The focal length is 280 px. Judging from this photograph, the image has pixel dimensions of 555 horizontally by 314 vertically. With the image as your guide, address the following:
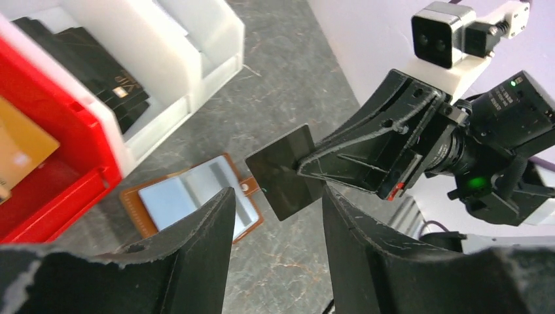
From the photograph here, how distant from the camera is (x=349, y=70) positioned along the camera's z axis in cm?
78.5

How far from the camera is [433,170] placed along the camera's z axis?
0.268m

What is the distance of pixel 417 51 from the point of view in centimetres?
24.7

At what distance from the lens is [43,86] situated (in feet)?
0.611

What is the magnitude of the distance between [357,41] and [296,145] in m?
0.645

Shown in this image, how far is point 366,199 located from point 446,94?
39.2cm

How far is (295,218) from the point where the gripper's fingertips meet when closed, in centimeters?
28.3

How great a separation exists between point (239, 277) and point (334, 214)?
249 millimetres

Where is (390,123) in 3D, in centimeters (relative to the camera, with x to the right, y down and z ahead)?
(8.7, -2.7, 22.5)

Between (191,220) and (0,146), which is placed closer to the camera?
(191,220)

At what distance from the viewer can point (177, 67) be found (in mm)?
290

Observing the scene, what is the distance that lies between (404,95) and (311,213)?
27.0cm

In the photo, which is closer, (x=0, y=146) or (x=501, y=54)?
(x=0, y=146)

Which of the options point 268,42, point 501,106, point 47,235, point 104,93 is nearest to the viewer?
point 47,235

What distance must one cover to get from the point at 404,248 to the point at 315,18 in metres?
0.801

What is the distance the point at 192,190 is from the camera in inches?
12.12

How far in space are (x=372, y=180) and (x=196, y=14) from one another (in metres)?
0.314

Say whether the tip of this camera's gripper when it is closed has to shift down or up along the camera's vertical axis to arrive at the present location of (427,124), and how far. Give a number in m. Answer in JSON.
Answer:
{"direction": "up", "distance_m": 0.046}

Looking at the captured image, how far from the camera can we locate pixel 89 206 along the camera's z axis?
22.0cm

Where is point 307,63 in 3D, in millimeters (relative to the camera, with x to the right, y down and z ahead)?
(56, -209, 628)

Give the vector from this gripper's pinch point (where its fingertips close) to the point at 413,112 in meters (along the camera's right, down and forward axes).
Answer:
(0.103, -0.054, 0.067)

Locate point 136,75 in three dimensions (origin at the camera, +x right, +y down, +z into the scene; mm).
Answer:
(-162, -92, 313)

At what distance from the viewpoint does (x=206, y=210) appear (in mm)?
109

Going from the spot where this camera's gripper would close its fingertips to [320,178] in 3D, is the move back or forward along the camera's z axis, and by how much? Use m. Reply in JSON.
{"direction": "forward", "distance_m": 0.086}

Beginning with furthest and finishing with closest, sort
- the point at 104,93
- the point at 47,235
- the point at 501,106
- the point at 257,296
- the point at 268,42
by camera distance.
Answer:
the point at 268,42 → the point at 257,296 → the point at 104,93 → the point at 501,106 → the point at 47,235

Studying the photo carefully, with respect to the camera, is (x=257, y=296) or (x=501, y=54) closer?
(x=257, y=296)

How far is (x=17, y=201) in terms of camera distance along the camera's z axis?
0.216 m
